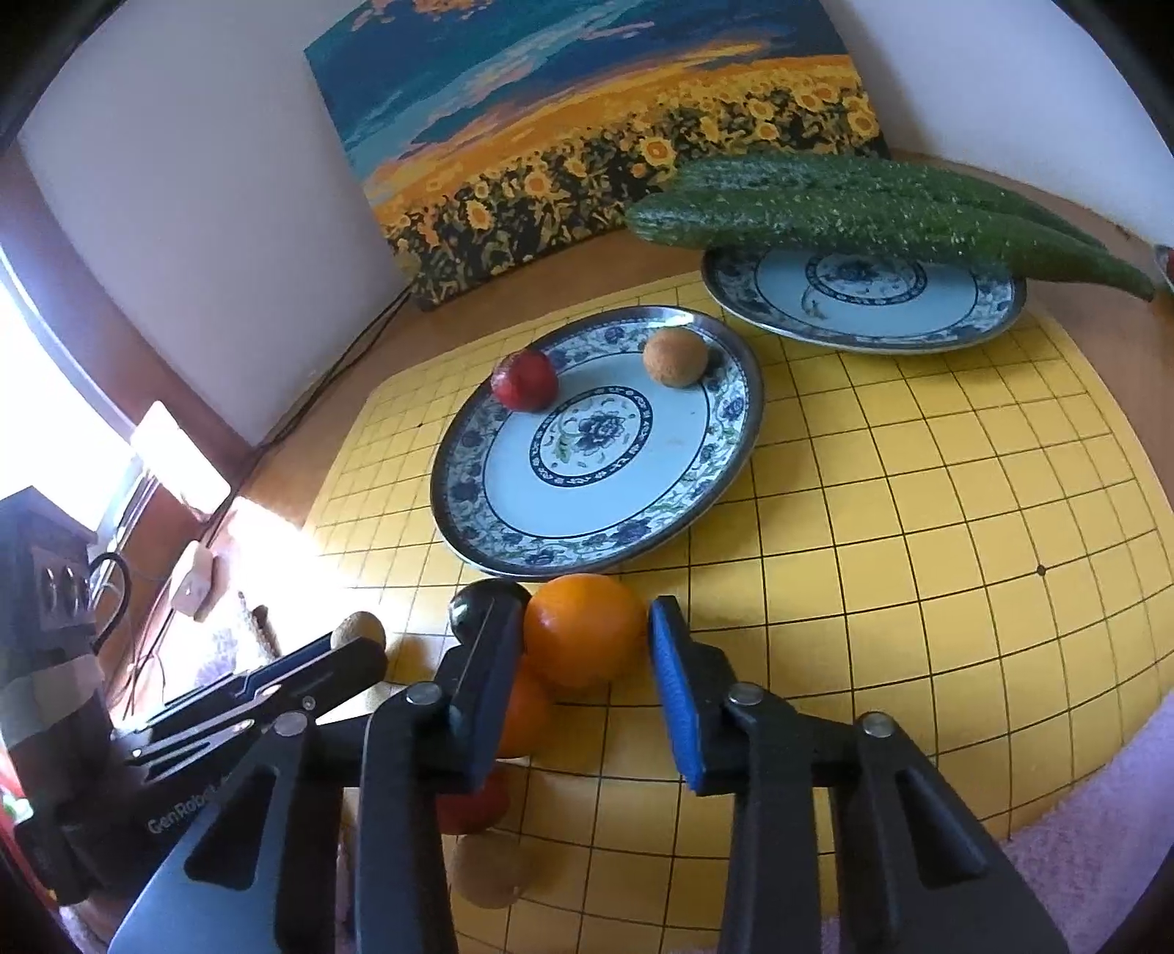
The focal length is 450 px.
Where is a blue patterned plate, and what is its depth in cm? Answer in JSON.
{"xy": [588, 507], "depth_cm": 16.7}
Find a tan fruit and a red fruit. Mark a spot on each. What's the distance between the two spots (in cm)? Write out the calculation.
Tan fruit: at (674, 356), depth ≈ 16.7 cm
Red fruit: at (523, 379), depth ≈ 19.8 cm
Offset across the image ≈ 6.3 cm
Depth offset = 19.8 − 16.7 = 3.1 cm
Total distance = √(offset across the image² + depth offset²) = √(6.3² + 3.1²) = 7.0 cm
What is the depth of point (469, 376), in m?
0.28
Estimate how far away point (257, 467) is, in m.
0.41
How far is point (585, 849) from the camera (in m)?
0.10
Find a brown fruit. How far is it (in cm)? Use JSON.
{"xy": [487, 870], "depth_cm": 8.5}
